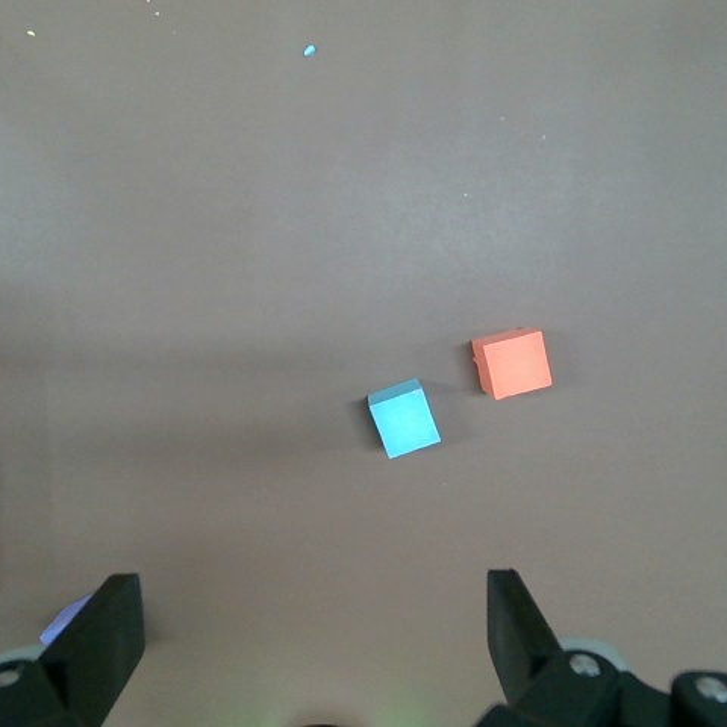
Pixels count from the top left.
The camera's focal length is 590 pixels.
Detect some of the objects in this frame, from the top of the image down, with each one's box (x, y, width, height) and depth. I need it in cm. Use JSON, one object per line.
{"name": "orange cube", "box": [471, 329, 82, 71], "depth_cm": 60.3}
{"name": "blue cube", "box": [368, 379, 73, 80], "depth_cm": 61.2}

